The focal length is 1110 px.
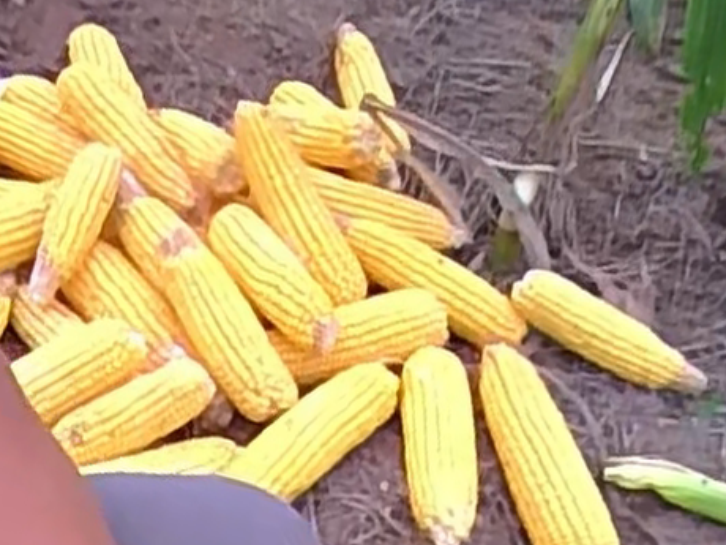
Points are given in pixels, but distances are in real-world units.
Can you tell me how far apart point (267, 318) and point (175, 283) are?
0.082 metres

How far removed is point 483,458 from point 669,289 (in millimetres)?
331

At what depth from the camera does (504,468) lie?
88.1 centimetres

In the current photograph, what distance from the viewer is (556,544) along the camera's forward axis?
84.0 centimetres

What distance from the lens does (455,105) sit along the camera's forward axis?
1271mm

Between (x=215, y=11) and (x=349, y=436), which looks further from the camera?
(x=215, y=11)

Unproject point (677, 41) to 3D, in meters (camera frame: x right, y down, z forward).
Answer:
(0.382, -0.280, 1.370)

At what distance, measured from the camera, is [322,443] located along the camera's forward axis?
0.878 metres

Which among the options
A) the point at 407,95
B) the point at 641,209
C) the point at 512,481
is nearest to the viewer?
the point at 512,481

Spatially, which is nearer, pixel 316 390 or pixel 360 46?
pixel 316 390

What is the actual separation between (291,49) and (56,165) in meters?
0.349

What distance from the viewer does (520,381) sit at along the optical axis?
3.042ft

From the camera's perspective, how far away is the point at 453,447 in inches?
35.89

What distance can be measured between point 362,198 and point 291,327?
0.190 m

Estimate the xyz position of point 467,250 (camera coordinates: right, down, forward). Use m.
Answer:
(0.102, -0.021, 1.087)

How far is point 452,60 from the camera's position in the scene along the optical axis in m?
1.313

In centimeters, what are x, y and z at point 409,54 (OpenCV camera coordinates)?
(5.5, -25.8, 132.4)

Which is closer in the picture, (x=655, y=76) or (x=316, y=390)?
(x=316, y=390)

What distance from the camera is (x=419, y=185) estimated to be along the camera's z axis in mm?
1124

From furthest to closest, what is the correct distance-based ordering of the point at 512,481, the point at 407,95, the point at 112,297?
the point at 407,95, the point at 112,297, the point at 512,481

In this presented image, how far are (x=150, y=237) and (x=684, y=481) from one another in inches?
19.15

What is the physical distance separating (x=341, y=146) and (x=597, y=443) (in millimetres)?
367

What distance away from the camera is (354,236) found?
1006 mm
